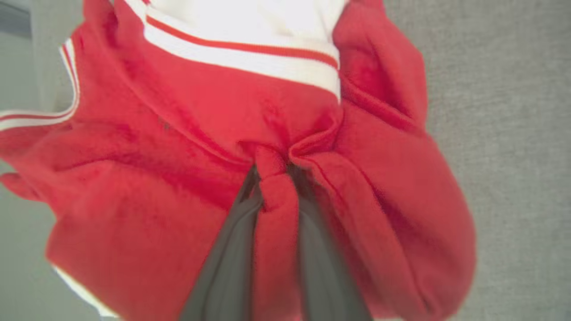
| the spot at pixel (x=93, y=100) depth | 13 centimeters |
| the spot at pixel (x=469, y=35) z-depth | 10 centimeters |
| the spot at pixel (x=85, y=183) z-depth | 13 centimeters |
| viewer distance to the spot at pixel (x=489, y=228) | 11 centimeters |
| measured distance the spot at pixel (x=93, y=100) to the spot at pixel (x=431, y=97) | 19 centimeters |
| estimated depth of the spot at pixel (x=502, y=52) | 10 centimeters |
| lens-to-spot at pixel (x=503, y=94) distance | 10 centimeters |
